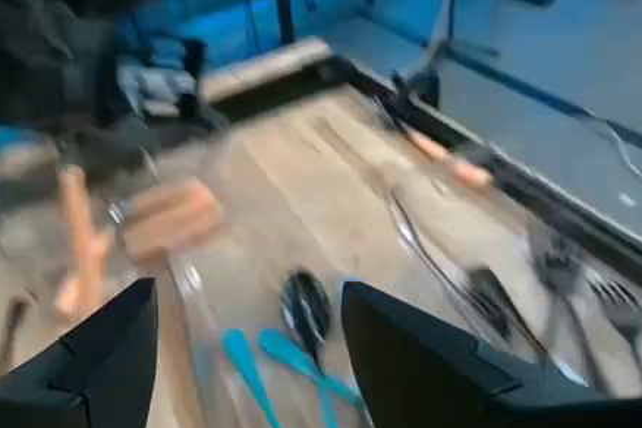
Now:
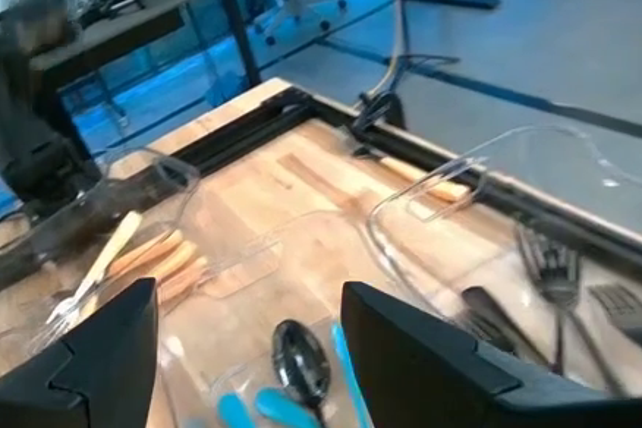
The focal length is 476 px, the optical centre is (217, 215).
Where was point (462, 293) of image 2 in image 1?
[468, 272]
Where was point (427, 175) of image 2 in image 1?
[453, 157]
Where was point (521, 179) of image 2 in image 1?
[546, 176]
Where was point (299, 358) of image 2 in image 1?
[305, 304]
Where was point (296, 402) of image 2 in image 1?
[297, 344]
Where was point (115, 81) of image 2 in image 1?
[147, 22]
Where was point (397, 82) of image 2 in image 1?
[435, 67]
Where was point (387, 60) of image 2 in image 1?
[426, 44]
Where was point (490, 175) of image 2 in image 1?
[516, 167]
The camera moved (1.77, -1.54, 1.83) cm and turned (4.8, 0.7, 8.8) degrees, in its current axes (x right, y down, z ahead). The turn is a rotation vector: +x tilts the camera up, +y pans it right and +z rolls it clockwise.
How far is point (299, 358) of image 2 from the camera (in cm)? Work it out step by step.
Match in image 1: (305, 304)
Lens distortion: small
Corrected for the turn = (305, 304) rotated by (-4.8, -0.7, -8.8) degrees = (316, 331)
Parallax in y = 331 - 358 = -27 px
Pixels from centre = 331 - 215 = 116 px
Depth = (focal length * move down - pixels from centre * move ahead) / parallax = (476 * (-1.54) - 116 * 1.83) / (-27) = (-733.04 - 212.28) / (-27) = -945.32 / (-27) = 35.0 cm
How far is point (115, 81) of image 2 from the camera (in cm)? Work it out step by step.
Match in image 1: (147, 22)
Lens distortion: small
Corrected for the turn = (147, 22) rotated by (-4.8, -0.7, -8.8) degrees = (118, 79)
Parallax in x = 118 - 115 = 3 px, too small to triangulate
Depth by eye ~ 348.6 cm
